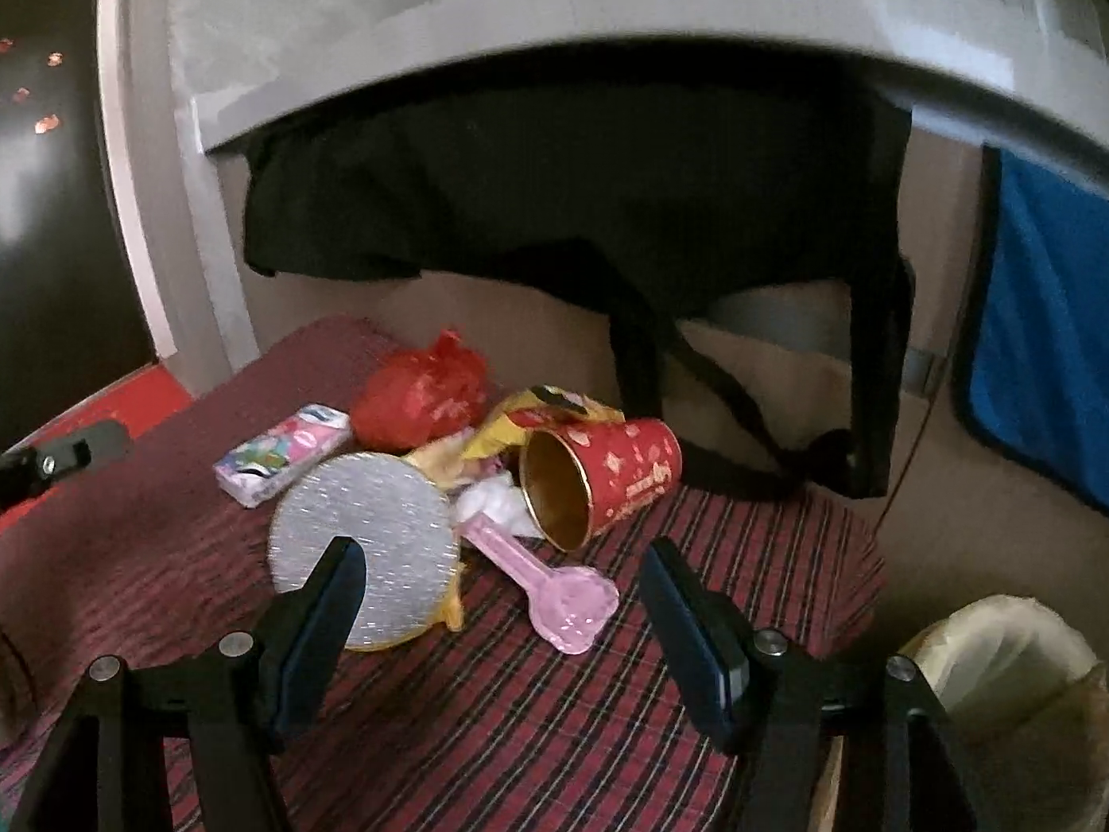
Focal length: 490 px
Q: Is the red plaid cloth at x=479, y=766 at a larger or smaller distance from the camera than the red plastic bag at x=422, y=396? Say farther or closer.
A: closer
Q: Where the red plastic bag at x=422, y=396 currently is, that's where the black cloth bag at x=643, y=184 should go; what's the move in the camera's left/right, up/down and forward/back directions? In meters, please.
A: 0.133 left, then 0.120 down, then 0.068 forward
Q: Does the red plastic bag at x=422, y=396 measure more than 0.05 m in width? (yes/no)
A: yes
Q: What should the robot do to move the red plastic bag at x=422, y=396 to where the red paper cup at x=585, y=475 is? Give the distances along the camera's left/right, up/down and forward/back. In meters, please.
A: 0.094 right, then 0.043 down, then 0.074 back
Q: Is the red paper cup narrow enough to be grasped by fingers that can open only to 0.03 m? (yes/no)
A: no
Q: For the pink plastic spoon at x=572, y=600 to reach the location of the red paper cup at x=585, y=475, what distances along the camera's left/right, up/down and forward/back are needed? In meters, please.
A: 0.007 right, then 0.063 up, then 0.012 forward
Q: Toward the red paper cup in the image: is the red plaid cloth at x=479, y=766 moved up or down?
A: up
